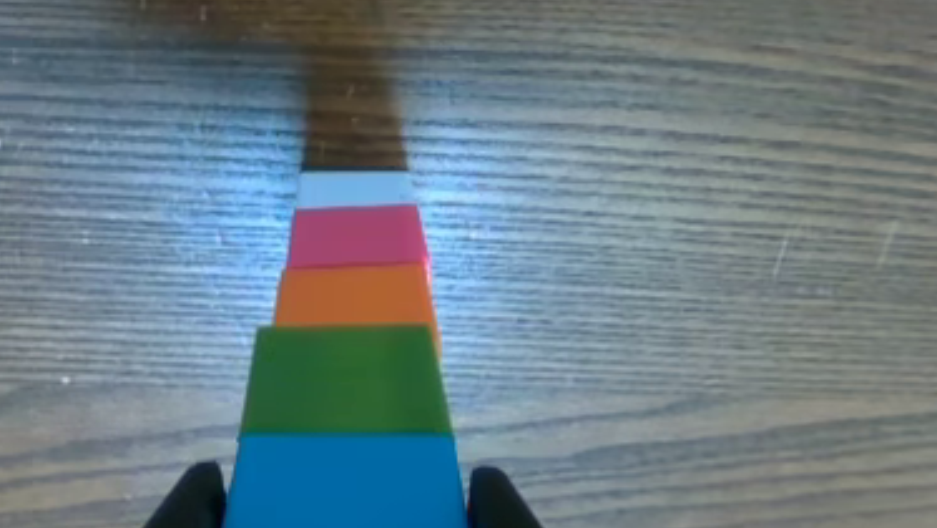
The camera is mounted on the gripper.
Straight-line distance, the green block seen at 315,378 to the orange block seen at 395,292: 2.7 centimeters.
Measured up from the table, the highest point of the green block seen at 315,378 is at 10.5 centimeters.
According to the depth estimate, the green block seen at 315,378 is 10.3 centimeters from the camera.
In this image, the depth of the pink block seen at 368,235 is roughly 15.1 centimeters.
